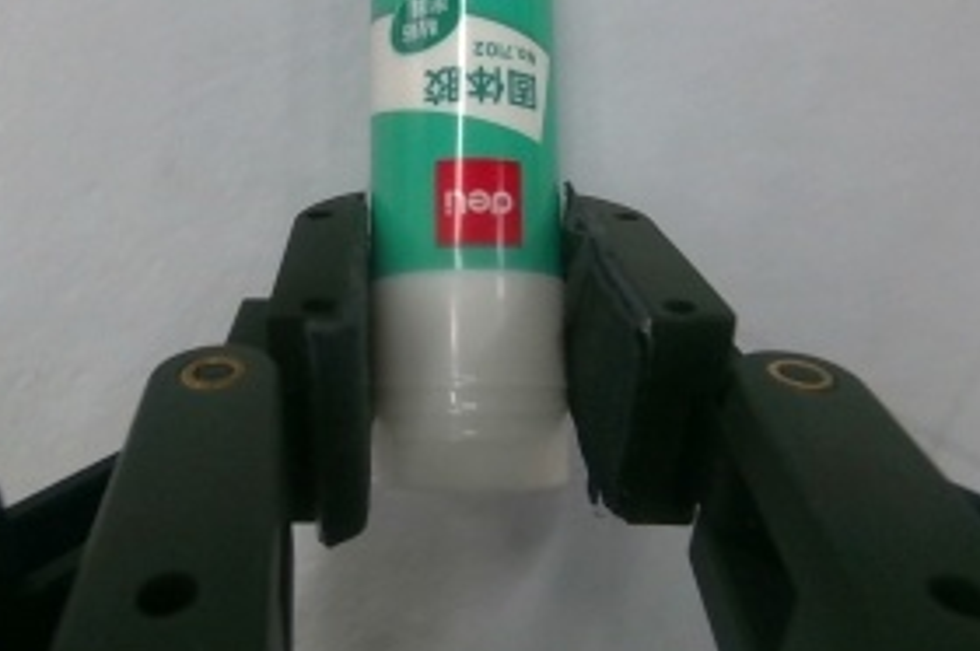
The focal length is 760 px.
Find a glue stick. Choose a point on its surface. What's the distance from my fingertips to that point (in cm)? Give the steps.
Where the fingertips would meet: pixel (446, 299), depth ≈ 10.8 cm
Glue stick: pixel (467, 201), depth ≈ 8.4 cm
Forward = object depth - fingertip depth = 8.4 - 10.8 = -2.4 cm
Right of the fingertips ≈ 0.1 cm
Down from the fingertips ≈ -1.0 cm
Total distance = √(forward² + right² + down²) = √((-2.4)² + 0.1² + (-1.0)²) = 2.6 cm
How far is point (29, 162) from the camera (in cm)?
12.3
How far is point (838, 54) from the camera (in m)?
0.12
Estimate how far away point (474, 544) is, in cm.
11.6
